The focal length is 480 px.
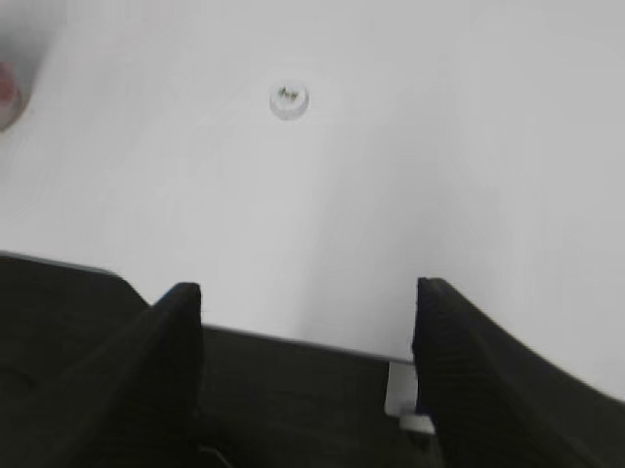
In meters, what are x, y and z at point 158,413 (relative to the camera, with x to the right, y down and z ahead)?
(-0.029, 0.037, 0.091)

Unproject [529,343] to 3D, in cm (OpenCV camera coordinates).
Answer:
(14.7, 8.8, 33.1)

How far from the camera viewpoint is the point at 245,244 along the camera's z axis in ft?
1.17

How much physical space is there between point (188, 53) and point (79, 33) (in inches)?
3.90

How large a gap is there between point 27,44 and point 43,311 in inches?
36.39

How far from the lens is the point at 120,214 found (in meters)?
0.36

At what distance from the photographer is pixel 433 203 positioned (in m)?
0.37

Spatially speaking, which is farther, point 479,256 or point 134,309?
point 134,309

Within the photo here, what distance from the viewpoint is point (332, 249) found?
1.166 ft

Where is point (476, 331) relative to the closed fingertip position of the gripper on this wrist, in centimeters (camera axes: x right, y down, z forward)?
(3.2, -0.4, -2.9)

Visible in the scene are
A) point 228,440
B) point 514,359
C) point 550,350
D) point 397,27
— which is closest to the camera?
point 514,359

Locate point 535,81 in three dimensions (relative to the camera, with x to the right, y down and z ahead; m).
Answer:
(0.187, -0.114, 0.409)

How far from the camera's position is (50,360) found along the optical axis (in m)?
1.12

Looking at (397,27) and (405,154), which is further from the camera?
(397,27)

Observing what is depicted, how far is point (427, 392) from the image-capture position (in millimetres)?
112

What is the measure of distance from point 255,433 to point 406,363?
2.707 feet

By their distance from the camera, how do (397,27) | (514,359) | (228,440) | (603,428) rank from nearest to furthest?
1. (603,428)
2. (514,359)
3. (397,27)
4. (228,440)

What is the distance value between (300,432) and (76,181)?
847mm

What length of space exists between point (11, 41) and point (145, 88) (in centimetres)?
13.2

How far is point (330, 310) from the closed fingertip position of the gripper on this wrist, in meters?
0.22

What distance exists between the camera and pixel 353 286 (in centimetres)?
34.5

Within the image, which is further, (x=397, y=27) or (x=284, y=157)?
(x=397, y=27)

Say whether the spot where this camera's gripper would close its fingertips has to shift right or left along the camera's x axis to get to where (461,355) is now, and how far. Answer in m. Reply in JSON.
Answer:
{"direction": "right", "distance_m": 0.029}

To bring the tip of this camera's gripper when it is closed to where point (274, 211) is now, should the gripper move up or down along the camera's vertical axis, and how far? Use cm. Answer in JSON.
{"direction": "up", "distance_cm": 2.9}

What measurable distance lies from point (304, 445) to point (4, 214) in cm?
85.8

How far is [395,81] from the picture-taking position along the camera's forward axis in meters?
0.41

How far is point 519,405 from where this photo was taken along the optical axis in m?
0.07
